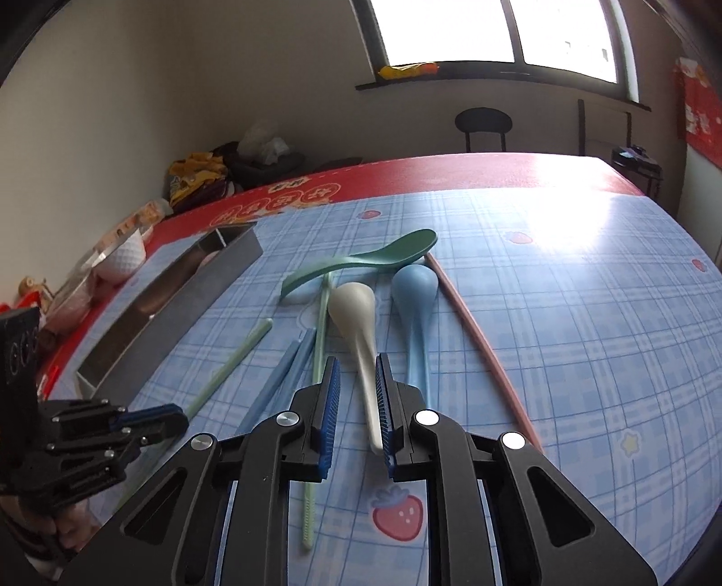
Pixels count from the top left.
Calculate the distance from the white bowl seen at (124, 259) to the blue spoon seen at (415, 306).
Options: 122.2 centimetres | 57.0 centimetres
57.0 centimetres
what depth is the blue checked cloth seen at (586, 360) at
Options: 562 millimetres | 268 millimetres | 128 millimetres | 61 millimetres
128 millimetres
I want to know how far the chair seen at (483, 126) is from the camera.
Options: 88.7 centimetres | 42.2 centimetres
88.7 centimetres
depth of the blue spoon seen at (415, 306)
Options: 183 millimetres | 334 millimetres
183 millimetres
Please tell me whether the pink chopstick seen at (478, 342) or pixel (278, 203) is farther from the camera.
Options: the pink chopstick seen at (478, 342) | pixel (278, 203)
pixel (278, 203)
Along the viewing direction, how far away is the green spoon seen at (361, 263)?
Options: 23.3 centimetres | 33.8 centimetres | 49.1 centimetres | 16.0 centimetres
23.3 centimetres
